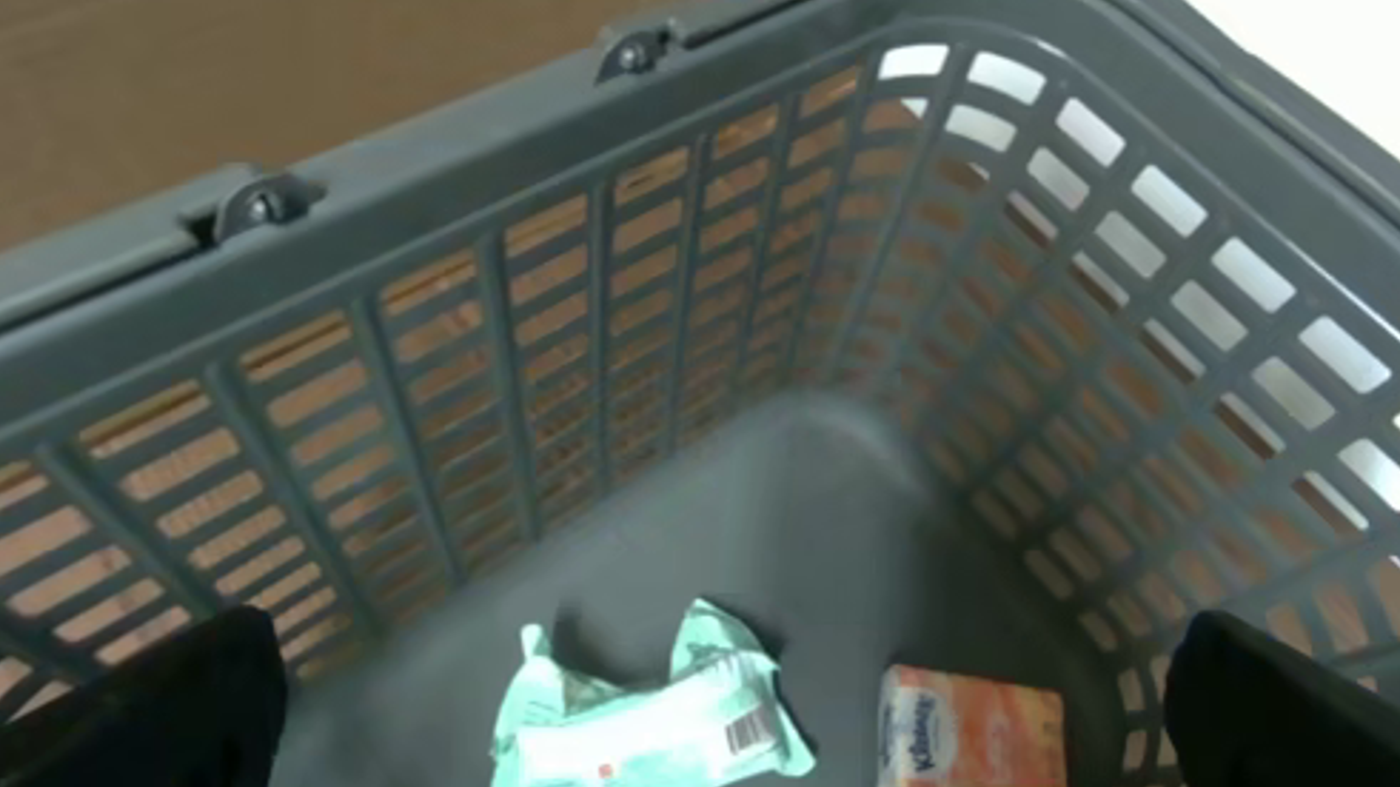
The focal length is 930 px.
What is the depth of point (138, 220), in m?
0.19
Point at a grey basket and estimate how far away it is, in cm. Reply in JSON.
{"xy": [910, 186], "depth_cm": 36.3}
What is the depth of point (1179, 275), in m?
0.31
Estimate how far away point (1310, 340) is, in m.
0.28
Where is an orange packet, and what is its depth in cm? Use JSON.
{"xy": [976, 748], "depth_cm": 37.0}
